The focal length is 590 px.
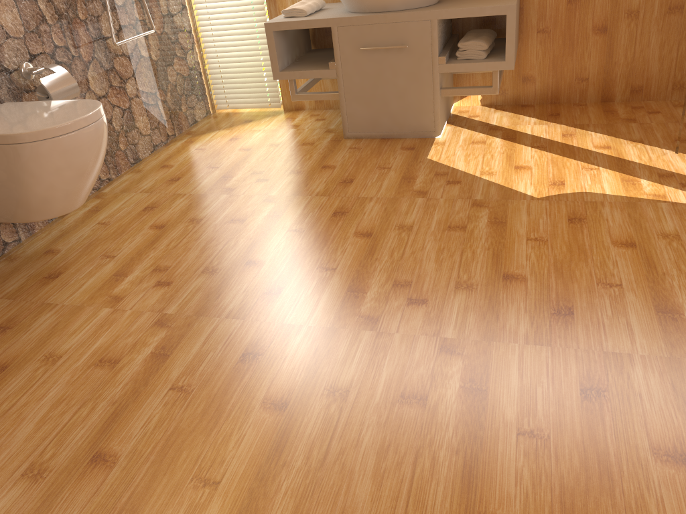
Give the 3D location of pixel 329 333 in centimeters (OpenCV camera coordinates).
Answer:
(-4, 21, 161)

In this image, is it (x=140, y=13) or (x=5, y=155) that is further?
(x=140, y=13)

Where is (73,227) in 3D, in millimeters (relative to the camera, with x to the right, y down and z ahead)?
(-1089, -118, 2399)

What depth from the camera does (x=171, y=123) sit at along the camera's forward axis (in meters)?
3.21

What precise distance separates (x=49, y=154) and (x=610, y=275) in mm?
1719

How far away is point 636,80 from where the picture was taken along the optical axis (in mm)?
2919

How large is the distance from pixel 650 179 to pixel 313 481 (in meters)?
1.72

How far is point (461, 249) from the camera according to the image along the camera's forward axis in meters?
1.91

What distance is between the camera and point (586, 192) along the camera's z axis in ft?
7.09

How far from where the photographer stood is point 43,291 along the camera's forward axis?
198cm

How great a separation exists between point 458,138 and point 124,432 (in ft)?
6.62

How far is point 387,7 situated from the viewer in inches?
104

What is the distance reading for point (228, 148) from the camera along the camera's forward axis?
3.04 metres

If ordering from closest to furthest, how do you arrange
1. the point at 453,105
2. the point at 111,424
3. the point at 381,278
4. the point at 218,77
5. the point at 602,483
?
the point at 602,483
the point at 111,424
the point at 381,278
the point at 453,105
the point at 218,77

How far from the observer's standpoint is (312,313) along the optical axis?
170 centimetres

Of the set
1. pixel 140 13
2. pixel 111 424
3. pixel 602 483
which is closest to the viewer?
pixel 602 483

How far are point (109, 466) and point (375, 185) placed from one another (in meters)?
1.51

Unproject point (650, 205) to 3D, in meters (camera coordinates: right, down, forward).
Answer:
(1.05, -0.17, 2.02)

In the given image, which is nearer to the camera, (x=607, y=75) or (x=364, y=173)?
(x=364, y=173)

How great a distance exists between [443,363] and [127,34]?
2.30 metres

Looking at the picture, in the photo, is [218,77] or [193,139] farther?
[218,77]

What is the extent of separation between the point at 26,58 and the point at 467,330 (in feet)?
6.40

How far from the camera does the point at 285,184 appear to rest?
2.55 meters
